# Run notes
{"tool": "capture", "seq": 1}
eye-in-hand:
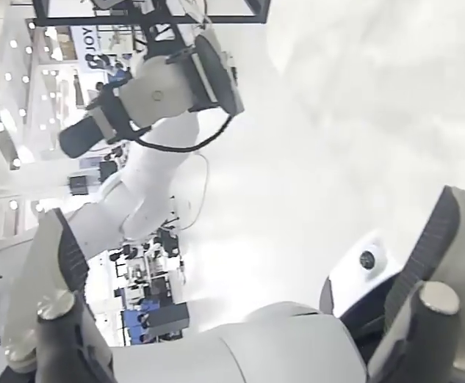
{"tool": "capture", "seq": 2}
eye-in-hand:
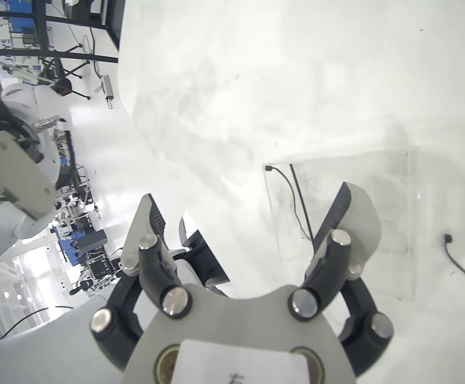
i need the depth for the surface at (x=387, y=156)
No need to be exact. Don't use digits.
twelve centimetres

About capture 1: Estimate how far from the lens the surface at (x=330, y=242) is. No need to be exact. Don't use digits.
one hundred sixty-one centimetres

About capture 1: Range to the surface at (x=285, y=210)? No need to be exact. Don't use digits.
one hundred ninety-eight centimetres

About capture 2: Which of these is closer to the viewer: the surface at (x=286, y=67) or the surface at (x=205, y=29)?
the surface at (x=286, y=67)

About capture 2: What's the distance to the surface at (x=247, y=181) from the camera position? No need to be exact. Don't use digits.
twenty-one centimetres

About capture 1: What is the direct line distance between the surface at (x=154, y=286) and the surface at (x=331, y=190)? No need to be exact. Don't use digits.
four hundred three centimetres

